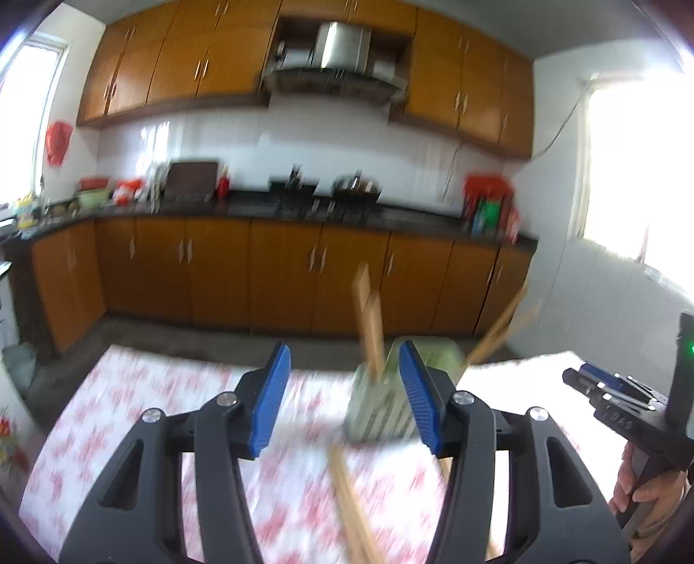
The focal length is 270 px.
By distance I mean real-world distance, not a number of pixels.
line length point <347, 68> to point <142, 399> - 1.66 meters
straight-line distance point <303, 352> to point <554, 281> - 1.73 meters
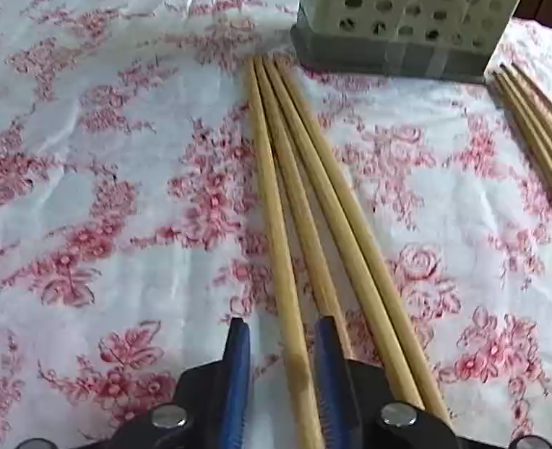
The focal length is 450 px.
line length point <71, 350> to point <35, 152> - 0.10 meters
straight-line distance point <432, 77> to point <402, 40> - 0.03 meters
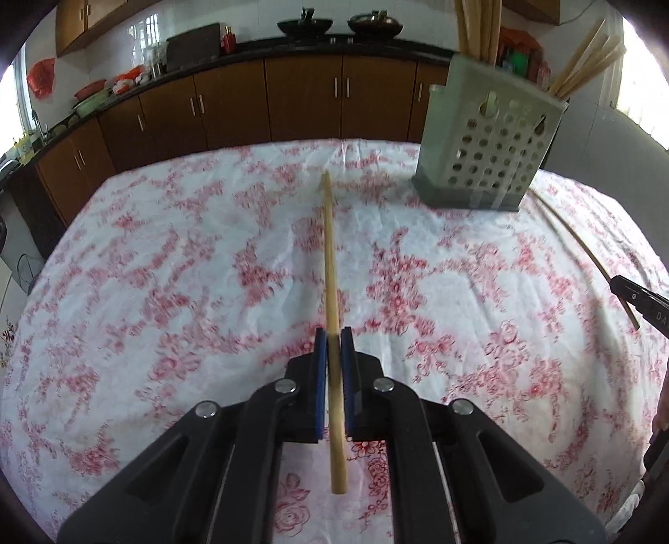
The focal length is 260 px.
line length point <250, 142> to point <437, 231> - 1.34 meters
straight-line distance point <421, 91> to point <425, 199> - 1.26 meters
